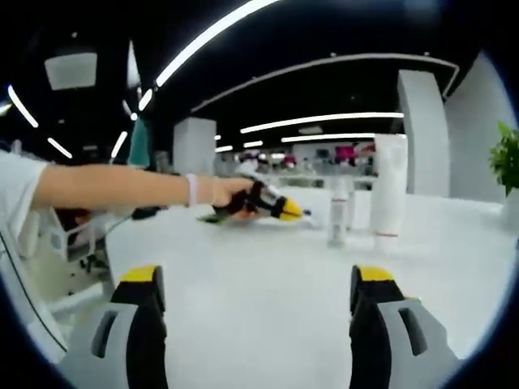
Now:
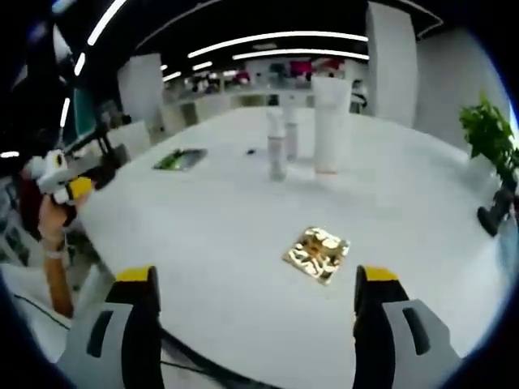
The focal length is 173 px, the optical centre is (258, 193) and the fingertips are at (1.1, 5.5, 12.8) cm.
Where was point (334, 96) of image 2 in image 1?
[394, 151]
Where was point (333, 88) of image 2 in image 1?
[393, 144]
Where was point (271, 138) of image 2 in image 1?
[334, 200]
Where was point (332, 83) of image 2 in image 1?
[392, 139]
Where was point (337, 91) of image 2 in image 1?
[397, 147]
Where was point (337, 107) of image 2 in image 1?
[398, 163]
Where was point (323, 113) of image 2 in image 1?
[387, 169]
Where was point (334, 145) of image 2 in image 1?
[396, 203]
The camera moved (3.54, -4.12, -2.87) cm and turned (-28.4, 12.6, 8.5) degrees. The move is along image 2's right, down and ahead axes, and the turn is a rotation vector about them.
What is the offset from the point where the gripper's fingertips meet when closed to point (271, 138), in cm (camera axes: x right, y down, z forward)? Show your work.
In image 1: (334, 200)
Lens distortion: too large to triangulate
Estimated depth ≈ 28.1 cm
Right of the camera ≈ 2.2 cm
Down from the camera ≈ -9.3 cm
Offset = (right, down, depth) - fingertips = (2.2, -9.3, 28.1) - (1.1, 5.5, 12.8) = (1.1, -14.8, 15.3) cm
If I closed now, would that point be between the fingertips? no
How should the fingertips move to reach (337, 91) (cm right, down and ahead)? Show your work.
In image 1: (397, 147)
Lens distortion: large, but it has little effect on this depth
Without the rotation = (397, 147) rotated by (28.4, -12.6, -8.5) degrees = (360, 25)
Disparity in y = 25 - 91 = -66 px
Pixels from centre = 25 - 193 = -168 px
Depth = (focal length × move down - pixels from centre × move ahead) / disparity = (173 × (-4.12) - (-168) × (-2.87)) / (-66) = (-712.76 - 482.16) / (-66) = -1194.92 / (-66) = 18.1 cm
Right of the camera ≈ 10.4 cm
Down from the camera ≈ -13.3 cm
Offset = (right, down, depth) - fingertips = (10.4, -13.3, 18.1) - (1.1, 5.5, 12.8) = (9.3, -18.8, 5.3) cm
If I closed now, would that point be between the fingertips? no
